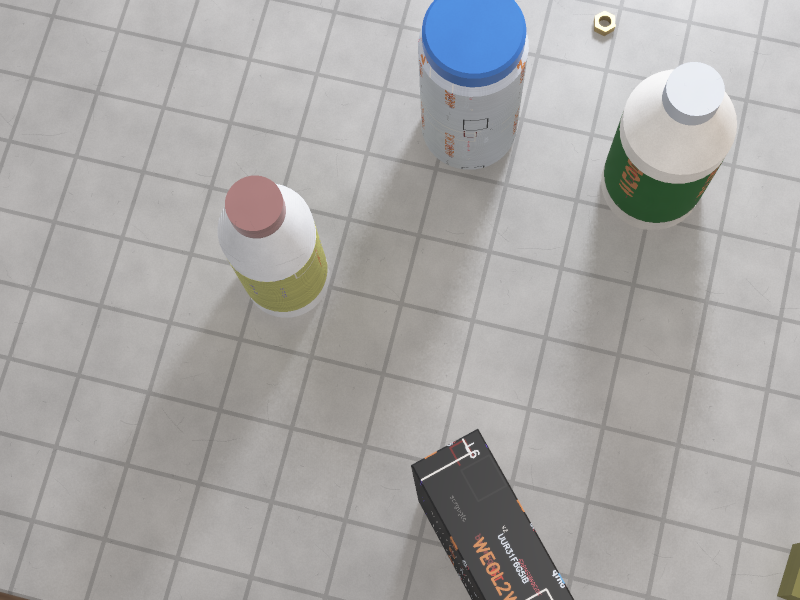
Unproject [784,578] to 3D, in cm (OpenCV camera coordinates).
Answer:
(22.0, 16.0, 72.0)

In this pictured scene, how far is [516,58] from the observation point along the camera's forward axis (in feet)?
2.175

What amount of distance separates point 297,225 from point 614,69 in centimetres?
26.0

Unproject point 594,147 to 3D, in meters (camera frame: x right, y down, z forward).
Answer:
(0.123, -0.096, 0.794)

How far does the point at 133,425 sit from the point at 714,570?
354 mm

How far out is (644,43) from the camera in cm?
81.1

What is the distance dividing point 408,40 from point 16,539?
1.296 ft

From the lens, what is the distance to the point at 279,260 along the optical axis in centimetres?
67.2

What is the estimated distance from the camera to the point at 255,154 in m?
0.801

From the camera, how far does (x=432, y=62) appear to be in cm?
66.7

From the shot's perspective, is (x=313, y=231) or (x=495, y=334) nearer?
(x=313, y=231)

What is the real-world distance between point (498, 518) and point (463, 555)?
23 mm

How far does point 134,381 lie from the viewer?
2.516 feet

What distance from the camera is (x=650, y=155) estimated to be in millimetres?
681

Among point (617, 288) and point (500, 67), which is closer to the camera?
point (500, 67)

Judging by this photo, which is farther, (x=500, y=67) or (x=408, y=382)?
(x=408, y=382)

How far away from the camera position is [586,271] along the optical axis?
77.4 centimetres

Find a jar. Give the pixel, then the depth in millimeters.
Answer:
(471, 79), 662 millimeters
